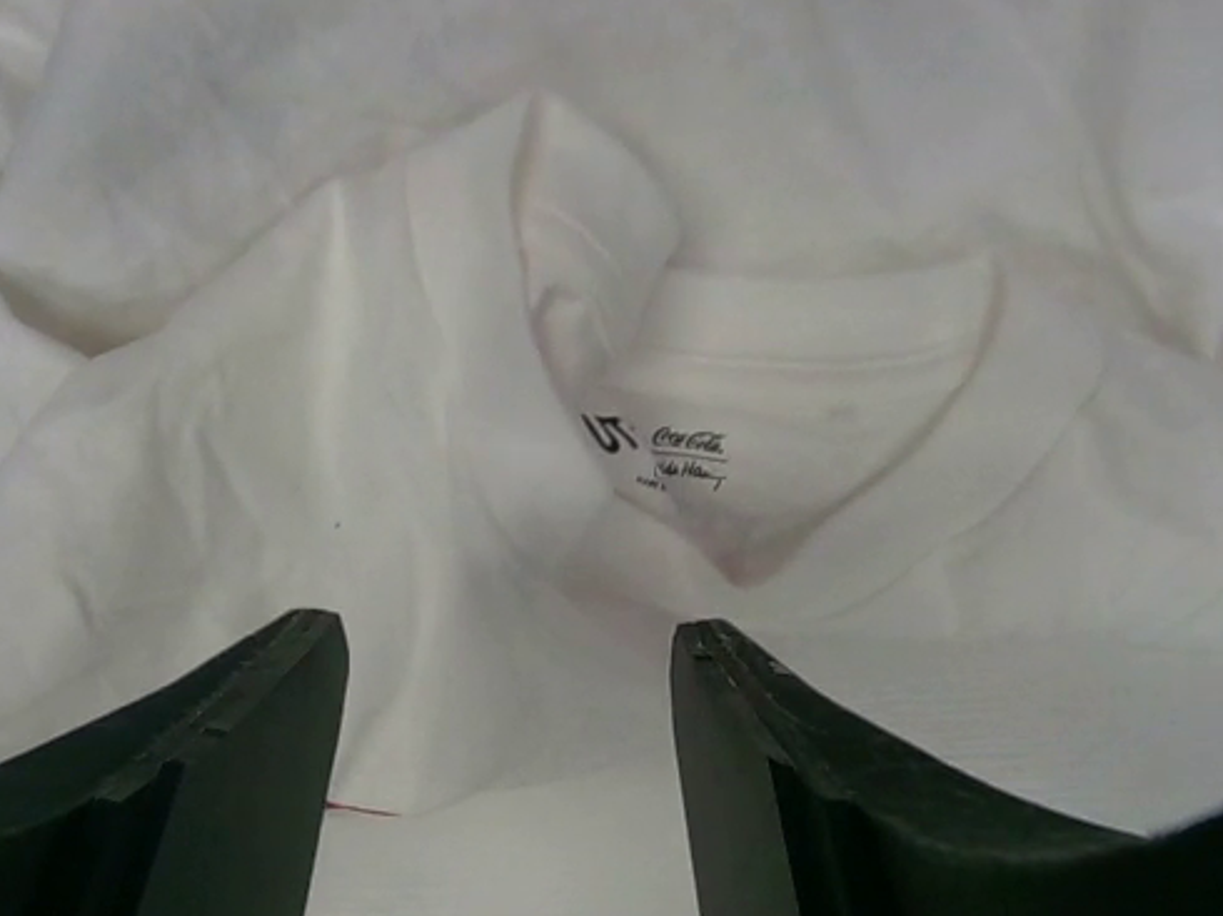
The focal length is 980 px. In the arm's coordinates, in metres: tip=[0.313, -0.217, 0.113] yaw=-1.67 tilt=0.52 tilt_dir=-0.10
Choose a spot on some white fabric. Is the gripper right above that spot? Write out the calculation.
White fabric: at (994, 155)
Going straight down, the gripper lands at: (514, 483)
Error right in the image ≈ 0.098 m
Error up in the image ≈ 0.069 m
Image right, in the arm's axes = (cos(yaw), sin(yaw)) = (cos(-1.67), sin(-1.67)) = (-0.099, -0.995)
Image up, in the arm's axes = (-sin(yaw), cos(yaw)) = (0.995, -0.099)
Move = error right * image right + error up * image up = 0.098 * (-0.099, -0.995) + 0.069 * (0.995, -0.099) = (0.059, -0.104) m
Target = tip + move = (0.313, -0.217) + (0.059, -0.104) = (0.372, -0.321) m
Distance to move = sqrt(0.059^2 + (-0.104)^2) = 0.120 m
Lined up (within 0.02 m)? 0.120 >= 0.02, so no
